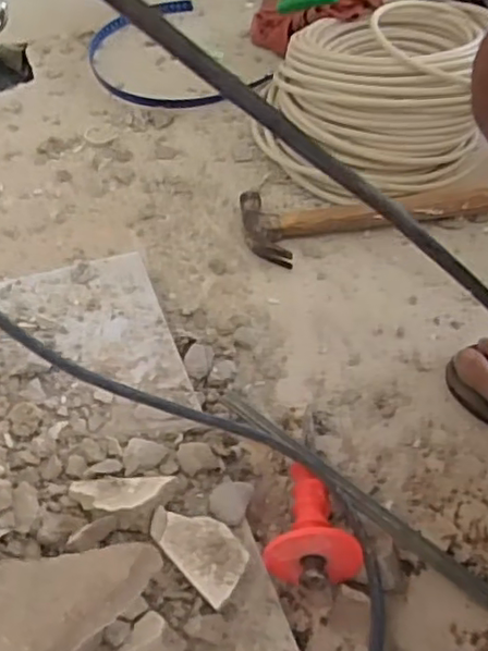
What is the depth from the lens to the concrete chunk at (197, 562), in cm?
54.5
